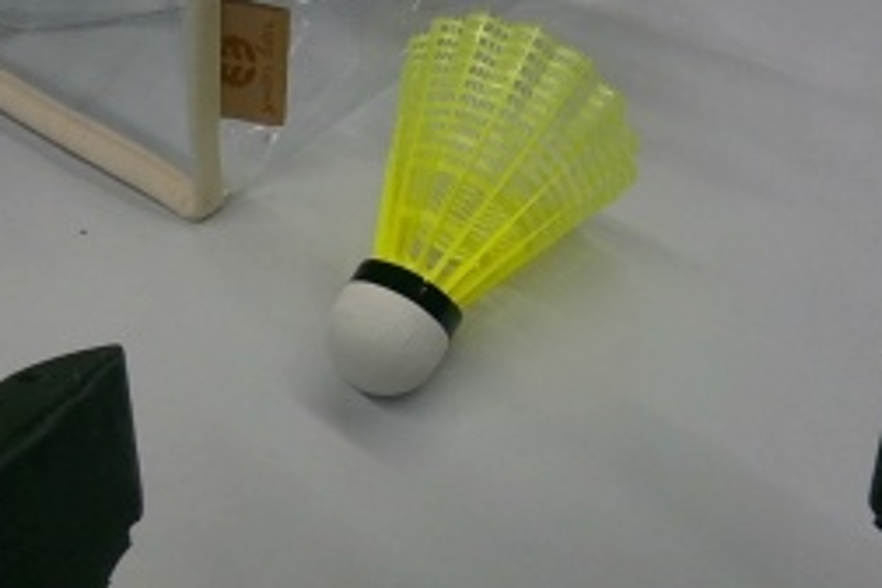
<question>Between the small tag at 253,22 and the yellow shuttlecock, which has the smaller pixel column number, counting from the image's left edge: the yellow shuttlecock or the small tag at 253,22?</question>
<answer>the small tag</answer>
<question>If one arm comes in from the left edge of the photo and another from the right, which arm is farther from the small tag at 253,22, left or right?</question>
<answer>right</answer>
